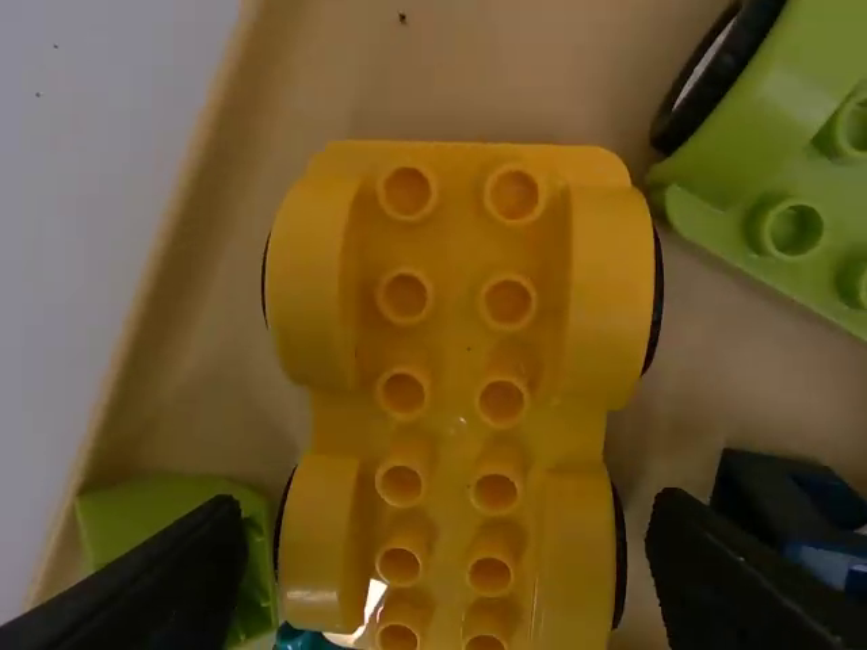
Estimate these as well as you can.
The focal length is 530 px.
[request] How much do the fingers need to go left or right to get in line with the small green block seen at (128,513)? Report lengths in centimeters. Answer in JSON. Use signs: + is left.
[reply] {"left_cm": 6.8}
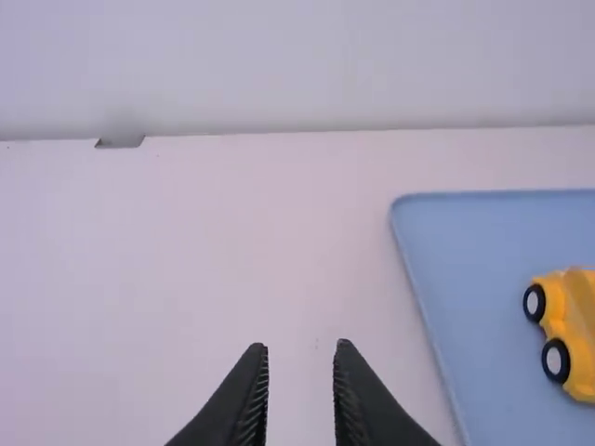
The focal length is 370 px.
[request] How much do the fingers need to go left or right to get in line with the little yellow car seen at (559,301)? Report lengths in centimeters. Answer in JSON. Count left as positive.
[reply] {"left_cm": -18.1}
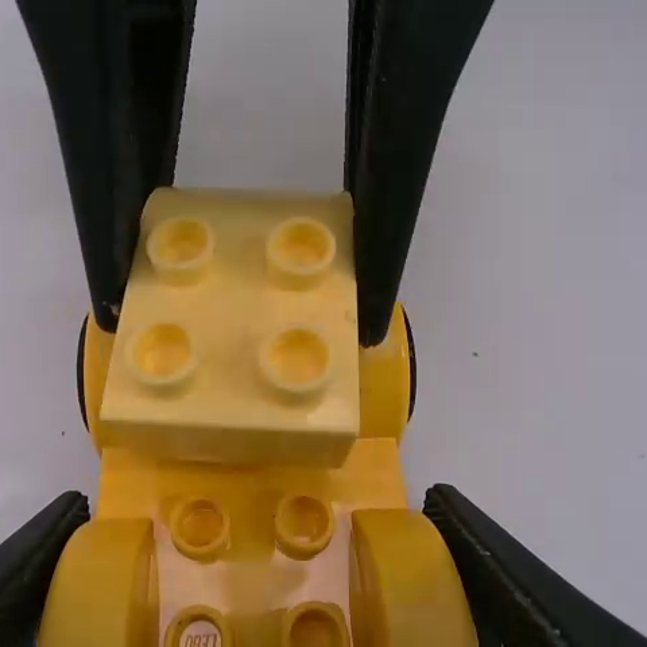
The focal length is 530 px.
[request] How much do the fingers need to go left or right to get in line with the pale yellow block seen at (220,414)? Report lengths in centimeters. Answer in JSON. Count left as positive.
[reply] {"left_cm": 0.5}
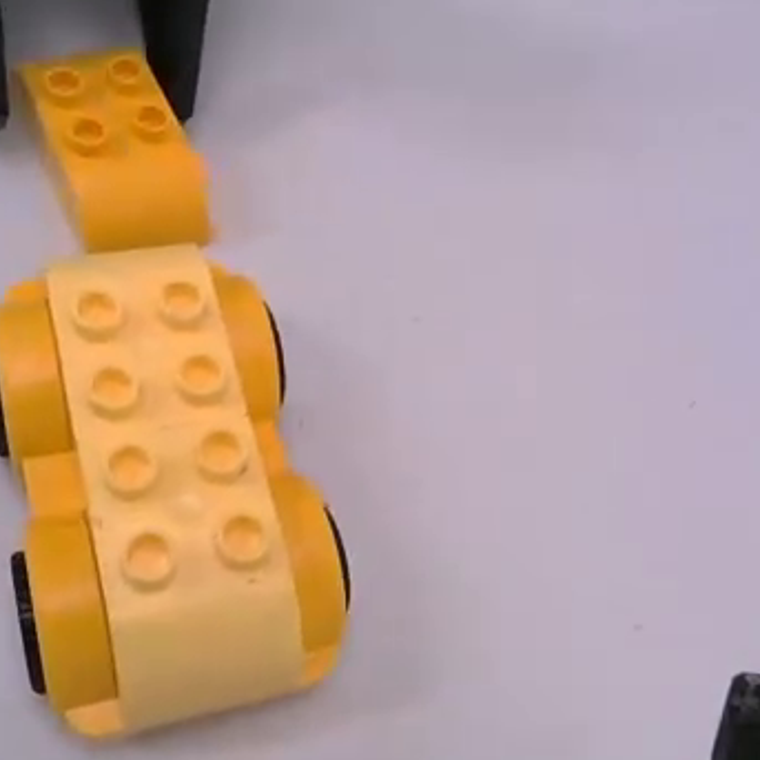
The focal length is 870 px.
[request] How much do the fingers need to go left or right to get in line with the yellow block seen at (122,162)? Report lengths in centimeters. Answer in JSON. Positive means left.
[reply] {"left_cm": 4.0}
